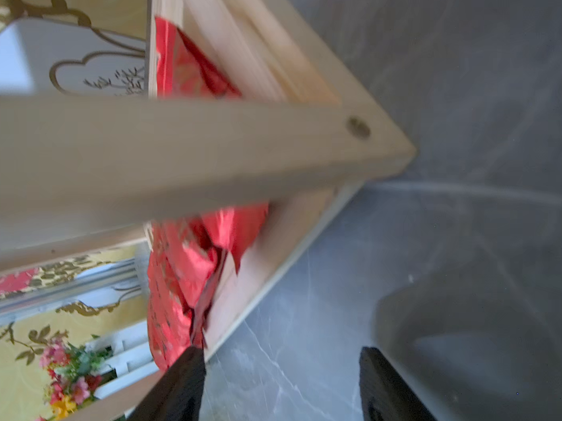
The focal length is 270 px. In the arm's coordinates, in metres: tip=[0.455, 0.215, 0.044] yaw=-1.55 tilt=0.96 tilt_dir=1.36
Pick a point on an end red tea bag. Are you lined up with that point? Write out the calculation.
End red tea bag: at (176, 299)
Where the gripper would land if lowered vertically: (349, 319)
Error right in the picture ≈ -0.091 m
Error up in the picture ≈ -0.022 m (measured in the arm's xy plane; from this camera angle, the point appears above the landing spot)
Picture right, in the arm's axes = (cos(yaw), sin(yaw)) = (cos(-1.55), sin(-1.55)) = (0.021, -1.000)
Picture up, in the arm's axes = (-sin(yaw), cos(yaw)) = (1.000, 0.021)
Move = error right × picture right + error up × picture up = -0.091 × (0.021, -1.000) + (-0.022) × (1.000, 0.021) = (-0.024, 0.091) m
New position = tip + move = (0.455, 0.215) + (-0.024, 0.091) = (0.431, 0.306) m
Length of the move = √((-0.024)² + 0.091²) = 0.094 m
Lined up (within 0.02 m)? 0.094 ≥ 0.02, so no
